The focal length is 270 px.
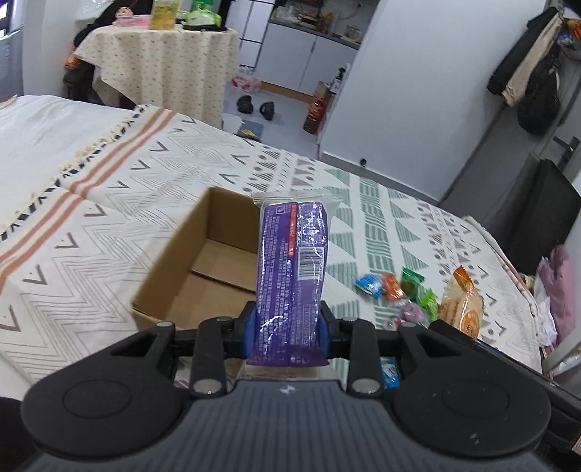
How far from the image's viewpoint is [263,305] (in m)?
0.14

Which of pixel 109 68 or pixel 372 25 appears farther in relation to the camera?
pixel 372 25

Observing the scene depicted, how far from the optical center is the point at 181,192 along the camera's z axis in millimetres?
461

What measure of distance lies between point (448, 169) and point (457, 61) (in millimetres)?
726

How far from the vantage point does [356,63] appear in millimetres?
1248

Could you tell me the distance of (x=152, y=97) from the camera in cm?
65.9

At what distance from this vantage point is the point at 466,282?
176 mm

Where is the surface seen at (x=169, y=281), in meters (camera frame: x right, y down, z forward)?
(-0.131, 0.044, 0.279)

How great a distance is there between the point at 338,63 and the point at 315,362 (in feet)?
8.88

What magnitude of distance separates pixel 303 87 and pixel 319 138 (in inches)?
39.04

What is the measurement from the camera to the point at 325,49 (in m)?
2.05

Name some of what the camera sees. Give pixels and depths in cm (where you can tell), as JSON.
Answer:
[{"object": "patterned bedspread", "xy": [109, 203], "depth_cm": 39.5}, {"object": "dark chair", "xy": [545, 214]}, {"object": "long purple snack pack", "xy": [292, 276], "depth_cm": 14.0}, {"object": "orange pack", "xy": [461, 307], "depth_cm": 16.6}]

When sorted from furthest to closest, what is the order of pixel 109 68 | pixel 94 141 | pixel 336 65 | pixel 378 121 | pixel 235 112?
pixel 336 65 → pixel 235 112 → pixel 378 121 → pixel 109 68 → pixel 94 141

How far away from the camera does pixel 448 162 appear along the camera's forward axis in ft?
4.88

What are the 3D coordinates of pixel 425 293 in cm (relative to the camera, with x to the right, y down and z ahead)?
(24.6, 9.0, 43.0)

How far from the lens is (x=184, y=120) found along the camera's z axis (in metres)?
0.64

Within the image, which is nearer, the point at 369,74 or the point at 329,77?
the point at 369,74

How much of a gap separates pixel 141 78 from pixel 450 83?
1.53 metres
